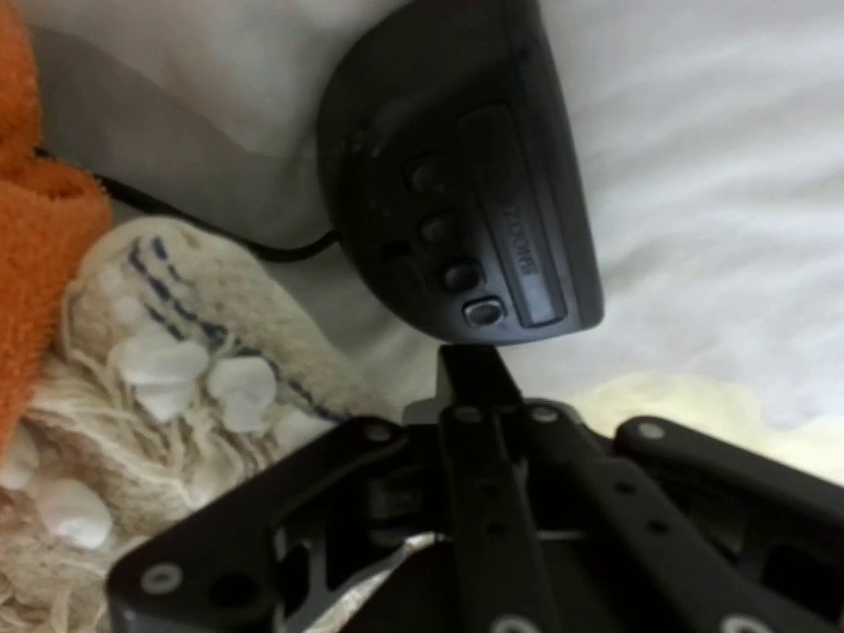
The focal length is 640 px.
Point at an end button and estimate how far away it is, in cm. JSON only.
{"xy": [484, 311], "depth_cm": 17.4}
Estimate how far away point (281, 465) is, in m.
0.110
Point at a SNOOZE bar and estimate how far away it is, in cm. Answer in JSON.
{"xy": [521, 236], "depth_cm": 15.8}
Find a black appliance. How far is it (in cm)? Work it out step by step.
Position in the image: (447, 166)
Edges: (325, 201), (574, 150)
Size in pixels = √((574 - 325)² + (201 - 150)²) = 254 px
Real size ≈ 6.1 cm
Distance from the camera = focal length · real size / size in pixels = 640 · 6.1 / 254 = 15.4 cm
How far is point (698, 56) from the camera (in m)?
0.169
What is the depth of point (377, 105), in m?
0.144
